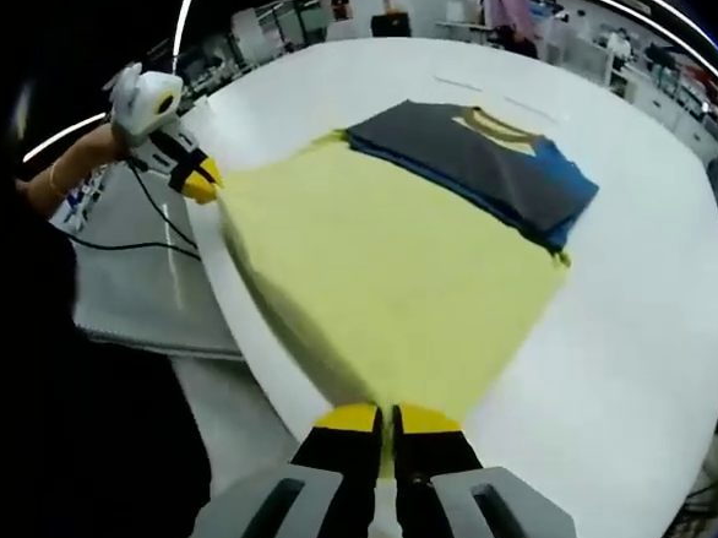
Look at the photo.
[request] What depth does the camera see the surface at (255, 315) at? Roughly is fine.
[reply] That's 9 in.
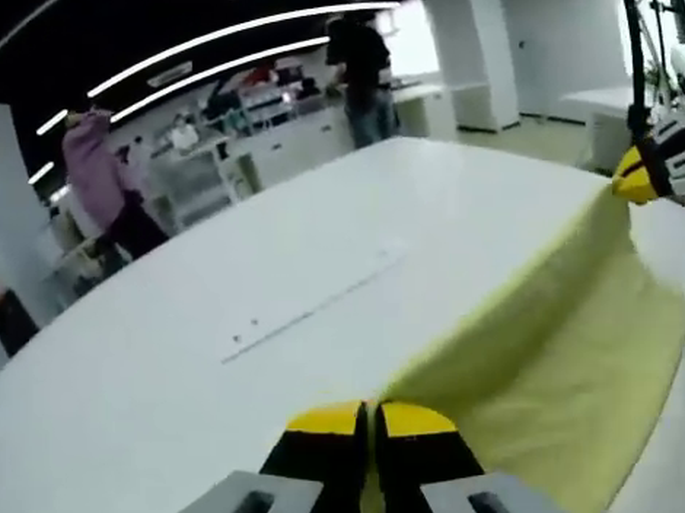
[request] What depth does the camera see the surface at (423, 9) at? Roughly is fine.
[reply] That's 146 in.
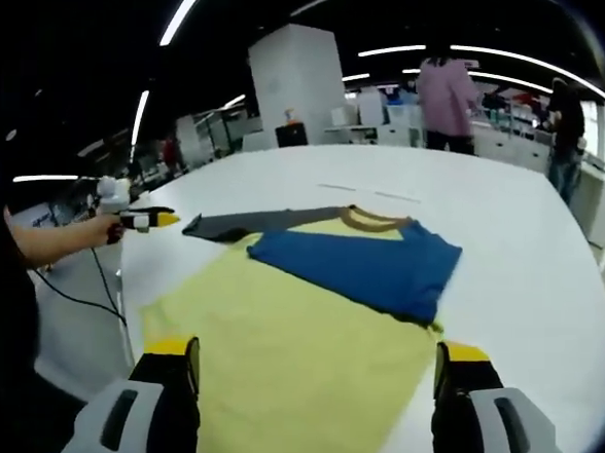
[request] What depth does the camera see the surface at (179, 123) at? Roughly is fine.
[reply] That's 168 in.
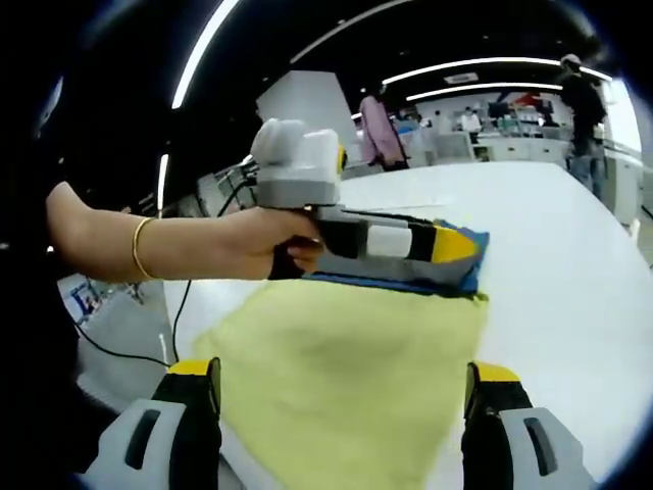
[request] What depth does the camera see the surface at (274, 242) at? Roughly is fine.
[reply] That's 6 in.
